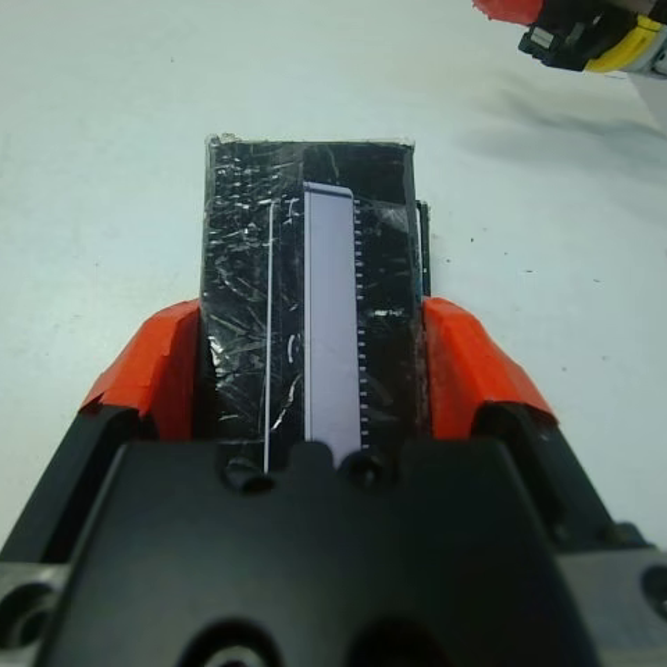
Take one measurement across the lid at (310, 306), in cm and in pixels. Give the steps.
Actual size ≈ 5.9 cm
Edges: (200, 306), (420, 306)
Size in the image = 420 - 200 = 220 px
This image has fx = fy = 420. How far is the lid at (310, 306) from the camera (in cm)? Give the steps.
Distance from the camera = focal length * actual size / size in the image = 420 * 5.9 / 220 = 11.3 cm
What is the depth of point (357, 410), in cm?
10.3
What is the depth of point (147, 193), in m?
0.209
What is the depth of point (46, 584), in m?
0.050
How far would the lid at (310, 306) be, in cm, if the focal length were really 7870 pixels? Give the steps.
Distance from the camera = focal length * actual size / size in the image = 7870 * 5.9 / 220 = 211.1 cm
